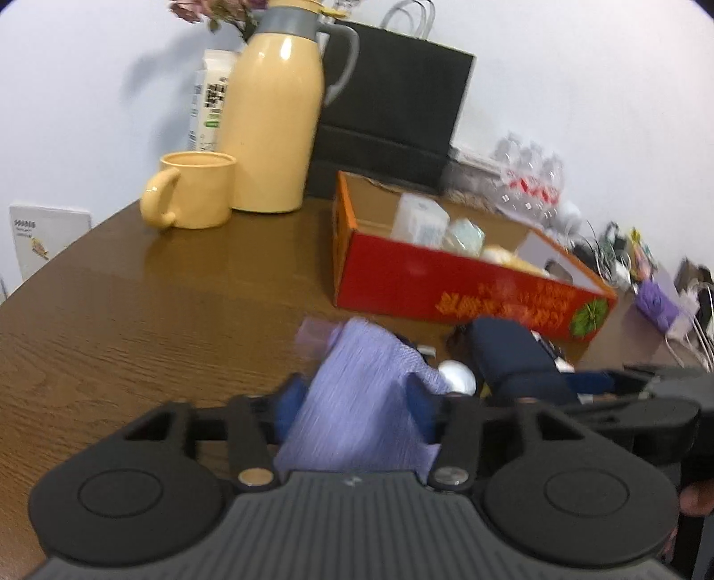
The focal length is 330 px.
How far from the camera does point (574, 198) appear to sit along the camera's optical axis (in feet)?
2.265

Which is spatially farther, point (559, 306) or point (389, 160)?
point (389, 160)

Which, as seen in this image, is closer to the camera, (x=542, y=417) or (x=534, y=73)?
(x=542, y=417)

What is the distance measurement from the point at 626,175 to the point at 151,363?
3.490 feet

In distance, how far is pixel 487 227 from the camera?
494mm

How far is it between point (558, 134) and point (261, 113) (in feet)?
2.170

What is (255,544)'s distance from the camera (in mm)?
40

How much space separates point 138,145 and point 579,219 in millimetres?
1046

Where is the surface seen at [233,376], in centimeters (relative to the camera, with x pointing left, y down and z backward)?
(7.6, 4.9, -19.6)

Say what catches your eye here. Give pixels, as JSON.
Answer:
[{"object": "purple knit pouch", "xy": [357, 401]}, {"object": "flowers", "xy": [209, 9]}]

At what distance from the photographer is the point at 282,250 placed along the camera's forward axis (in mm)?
353

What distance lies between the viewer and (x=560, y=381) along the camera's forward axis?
0.648 feet

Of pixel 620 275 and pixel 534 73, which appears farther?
pixel 620 275

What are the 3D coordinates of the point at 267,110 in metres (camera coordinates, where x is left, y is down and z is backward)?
(0.109, -0.236, -0.362)

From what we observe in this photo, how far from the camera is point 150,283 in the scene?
25.2cm

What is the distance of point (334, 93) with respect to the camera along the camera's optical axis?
1.301ft

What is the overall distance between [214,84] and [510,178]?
0.589 metres

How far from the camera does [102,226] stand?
314 mm
